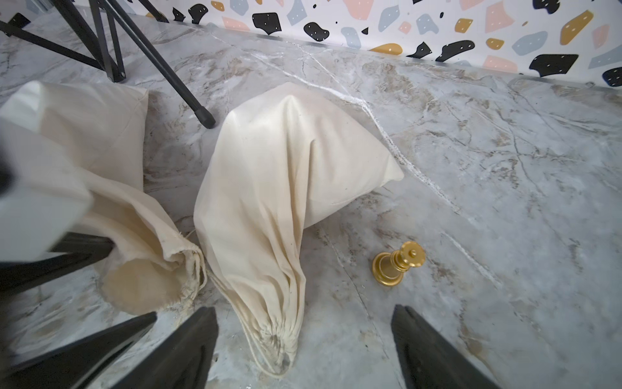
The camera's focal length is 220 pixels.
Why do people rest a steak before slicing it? Resting lets the juices settle back into the meat so less runs out when it's cut.
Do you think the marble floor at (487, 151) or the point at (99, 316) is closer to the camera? the point at (99, 316)
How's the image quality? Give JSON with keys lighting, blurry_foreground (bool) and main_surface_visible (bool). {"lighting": "soft and fairly even", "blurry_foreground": true, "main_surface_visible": true}
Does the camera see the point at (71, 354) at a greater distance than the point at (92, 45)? no
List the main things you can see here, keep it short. Cream cloth drawstring bags, small gold-coloured piece, black metal legs, dark gripper parts, marble-look surface, terrazzo-patterned backdrop.
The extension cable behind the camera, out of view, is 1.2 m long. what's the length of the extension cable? The extension cable is 1.2 m long.
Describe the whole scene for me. Two cream cloth bags with gathered drawstring ends lie on a grey marble-look surface, with a small shiny gold-coloured piece to the right of them. Black tripod-like legs stand at the upper left, and a terrazzo-patterned backdrop runs along the top. Dark gripper parts show at the left and bottom edges.
